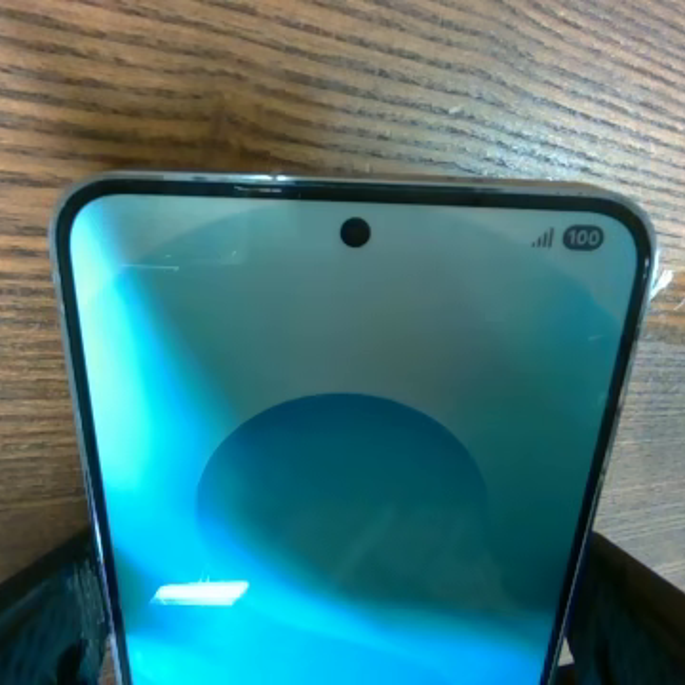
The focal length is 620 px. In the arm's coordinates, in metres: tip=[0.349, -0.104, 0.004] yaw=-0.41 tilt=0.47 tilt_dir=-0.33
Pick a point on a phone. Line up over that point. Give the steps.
Phone: pixel (349, 341)
Going straight down, the gripper lands at: (341, 562)
Error right in the image: about -0.004 m
Error up in the image: about 0.042 m
Image right, in the arm's axes = (cos(yaw), sin(yaw)) = (cos(-0.41), sin(-0.41)) = (0.917, -0.399)
Image up, in the arm's axes = (-sin(yaw), cos(yaw)) = (0.399, 0.917)
Move = error right * image right + error up * image up = -0.004 * (0.917, -0.399) + 0.042 * (0.399, 0.917) = (0.013, 0.040) m
Goal = tip + move = (0.349, -0.104) + (0.013, 0.040) = (0.362, -0.064) m
Length of the move = sqrt(0.013^2 + 0.040^2) = 0.042 m
Lined up before the move (within 0.02 m)? 0.042 >= 0.02, so no
